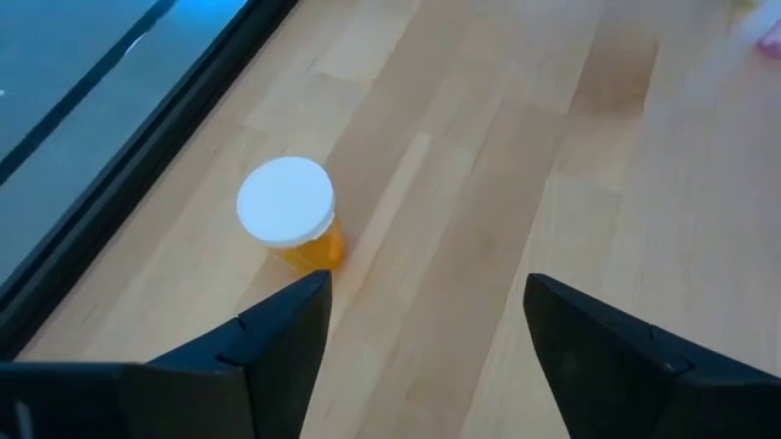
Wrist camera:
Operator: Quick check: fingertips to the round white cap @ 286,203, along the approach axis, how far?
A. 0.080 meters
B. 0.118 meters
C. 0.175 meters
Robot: A. 0.080 meters
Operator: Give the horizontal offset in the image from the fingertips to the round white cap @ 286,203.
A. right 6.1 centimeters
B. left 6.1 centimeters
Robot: B. left 6.1 centimeters
